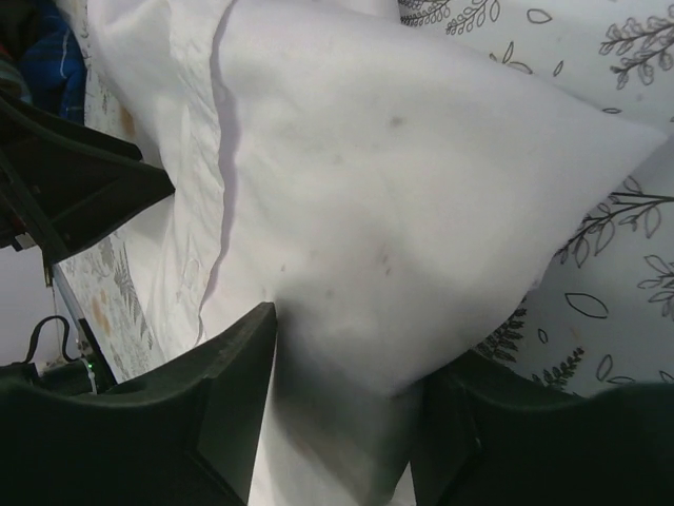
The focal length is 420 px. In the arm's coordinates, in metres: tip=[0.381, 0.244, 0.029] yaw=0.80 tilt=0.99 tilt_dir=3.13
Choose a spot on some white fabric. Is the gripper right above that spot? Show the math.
White fabric: at (408, 178)
Going straight down, the gripper lands at: (333, 310)
Error right in the image ≈ 0.035 m
Error up in the image ≈ 0.048 m
Image right, in the arm's axes = (cos(yaw), sin(yaw)) = (cos(0.80), sin(0.80)) = (0.697, 0.717)
Image up, in the arm's axes = (-sin(yaw), cos(yaw)) = (-0.717, 0.697)
Move = error right × image right + error up × image up = 0.035 × (0.697, 0.717) + 0.048 × (-0.717, 0.697) = (-0.010, 0.059) m
Goal = tip + move = (0.381, 0.244) + (-0.010, 0.059) = (0.371, 0.303) m
Length of the move = √((-0.010)² + 0.059²) = 0.060 m
Lined up (within 0.02 m)? 0.060 ≥ 0.02, so no
